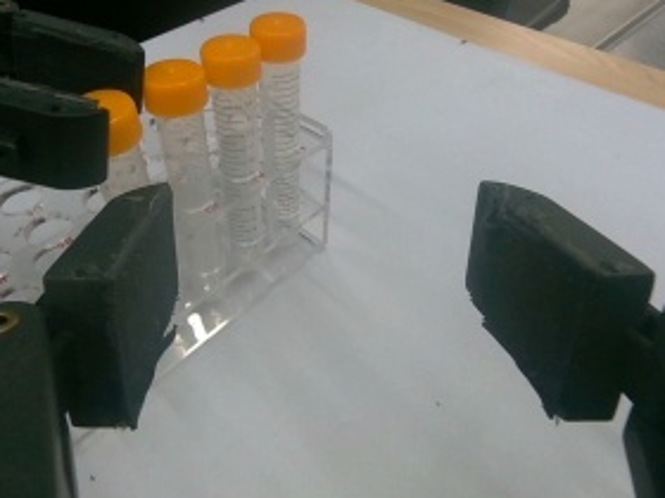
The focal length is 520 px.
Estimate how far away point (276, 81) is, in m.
0.197
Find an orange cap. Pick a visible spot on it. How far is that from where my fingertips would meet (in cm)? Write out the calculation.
Where the fingertips would meet: pixel (327, 265), depth ~ 11.2 cm
Orange cap: pixel (274, 27), depth ~ 18.5 cm
Ahead = object depth - fingertip depth = 18.5 - 11.2 = 7.3 cm
Right of the fingertips ~ -1.3 cm
Down from the fingertips ~ -8.0 cm
Distance = sqrt(ahead**2 + right**2 + down**2) = sqrt(7.3**2 + (-1.3)**2 + (-8.0)**2) = 10.9 cm
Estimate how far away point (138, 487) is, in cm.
18.8
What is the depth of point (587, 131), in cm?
33.5
